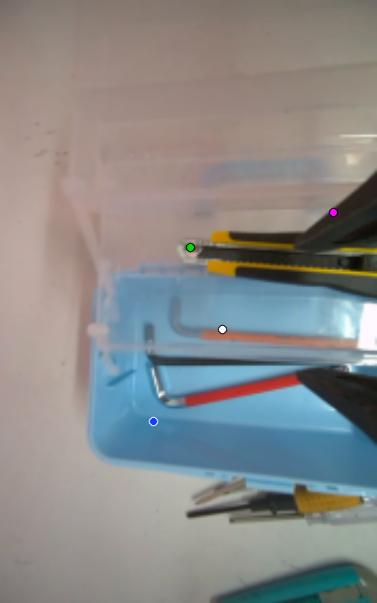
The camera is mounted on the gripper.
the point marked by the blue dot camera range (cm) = 23
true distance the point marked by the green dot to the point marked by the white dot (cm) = 11
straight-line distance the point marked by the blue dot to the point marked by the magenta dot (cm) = 23
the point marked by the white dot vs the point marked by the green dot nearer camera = point marked by the green dot
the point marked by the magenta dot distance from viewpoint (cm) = 7
